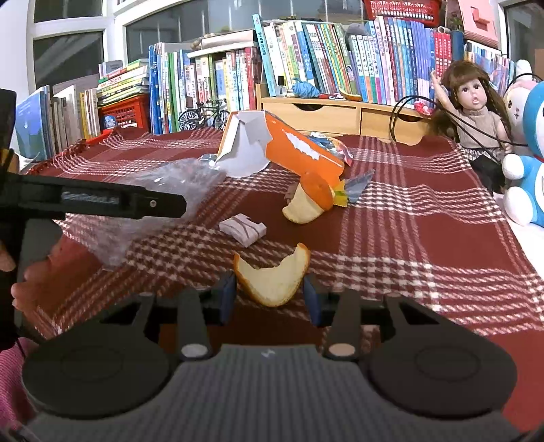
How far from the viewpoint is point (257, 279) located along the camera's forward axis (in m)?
0.141

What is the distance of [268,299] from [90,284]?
16.5 cm

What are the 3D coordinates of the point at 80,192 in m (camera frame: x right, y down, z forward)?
(-0.105, -0.013, 0.113)

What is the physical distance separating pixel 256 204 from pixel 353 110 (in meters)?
0.405

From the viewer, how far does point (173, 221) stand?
0.263m

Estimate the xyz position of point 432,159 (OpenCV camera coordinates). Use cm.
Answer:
(30.8, -10.6, 39.6)

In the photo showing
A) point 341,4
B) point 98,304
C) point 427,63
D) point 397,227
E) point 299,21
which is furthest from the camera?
point 341,4

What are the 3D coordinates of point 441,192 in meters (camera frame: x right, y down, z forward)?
(0.239, -0.032, 0.291)

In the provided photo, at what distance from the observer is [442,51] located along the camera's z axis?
0.400 m

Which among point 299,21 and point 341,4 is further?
point 341,4

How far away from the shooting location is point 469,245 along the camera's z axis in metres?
0.196

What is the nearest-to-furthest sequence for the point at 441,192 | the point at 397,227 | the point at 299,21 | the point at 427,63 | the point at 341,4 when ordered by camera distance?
the point at 397,227
the point at 441,192
the point at 427,63
the point at 299,21
the point at 341,4

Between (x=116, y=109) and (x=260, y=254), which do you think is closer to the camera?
(x=260, y=254)

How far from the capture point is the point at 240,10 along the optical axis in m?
0.706

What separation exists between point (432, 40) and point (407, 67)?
10.9cm

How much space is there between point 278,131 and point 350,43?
1.464 ft

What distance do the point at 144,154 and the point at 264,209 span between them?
0.369 m

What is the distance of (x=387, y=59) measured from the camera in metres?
0.464

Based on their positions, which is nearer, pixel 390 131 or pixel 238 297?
pixel 238 297

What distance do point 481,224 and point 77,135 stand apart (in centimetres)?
99.7

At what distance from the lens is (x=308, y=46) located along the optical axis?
1.781 ft

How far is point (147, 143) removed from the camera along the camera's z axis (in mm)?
585

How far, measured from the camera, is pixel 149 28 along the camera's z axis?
0.800 m
